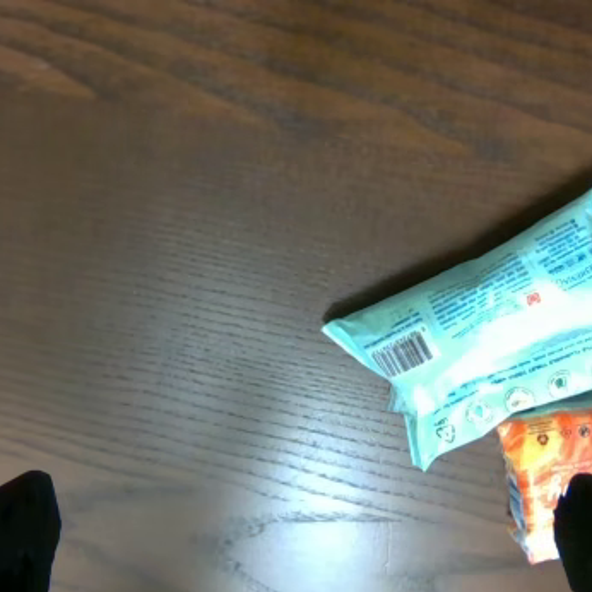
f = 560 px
How far should I advance the hand so its fingertips are level with the green packet in cm? Answer: 13.1 cm.
Gripper needs to go left or right to reach the green packet? Answer: Right.
